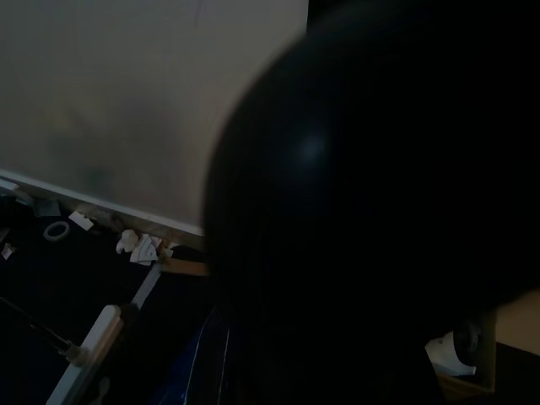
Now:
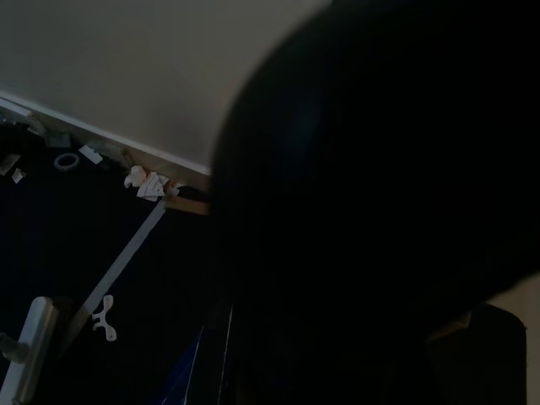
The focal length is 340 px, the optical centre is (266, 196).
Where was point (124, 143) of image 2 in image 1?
[112, 208]
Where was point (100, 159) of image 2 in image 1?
[91, 224]
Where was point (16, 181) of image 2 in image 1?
[6, 257]
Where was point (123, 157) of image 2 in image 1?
[113, 222]
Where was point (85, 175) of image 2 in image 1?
[77, 244]
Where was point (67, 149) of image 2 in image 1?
[56, 218]
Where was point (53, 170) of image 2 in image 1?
[43, 241]
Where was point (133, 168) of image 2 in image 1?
[124, 232]
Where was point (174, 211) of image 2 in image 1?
[169, 274]
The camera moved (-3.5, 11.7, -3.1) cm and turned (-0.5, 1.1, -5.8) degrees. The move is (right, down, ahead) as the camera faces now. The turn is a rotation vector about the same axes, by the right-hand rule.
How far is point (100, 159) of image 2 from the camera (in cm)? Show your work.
Match in image 1: (91, 224)
Lens distortion: small
Corrected for the turn = (91, 224) rotated by (0.5, -1.1, 5.8) degrees = (81, 203)
Parallax in y = 203 - 159 = 44 px
Pixels from centre = 203 - 196 = 7 px
Depth = (focal length · move down - pixels from centre · move ahead) / parallax = (340 · 11.7 - 7 · (-3.1)) / 44 = (3978 - (-21.7)) / 44 = 3999.7 / 44 = 90.9 cm
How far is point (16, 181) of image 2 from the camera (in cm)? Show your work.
Match in image 1: (6, 257)
Lens distortion: small
Corrected for the turn = (6, 257) rotated by (0.5, -1.1, 5.8) degrees = (-9, 228)
Parallax in y = 228 - 181 = 47 px
Pixels from centre = 228 - 196 = 32 px
Depth = (focal length · move down - pixels from centre · move ahead) / parallax = (340 · 11.7 - 32 · (-3.1)) / 47 = (3978 - (-99.2)) / 47 = 4077.2 / 47 = 86.7 cm
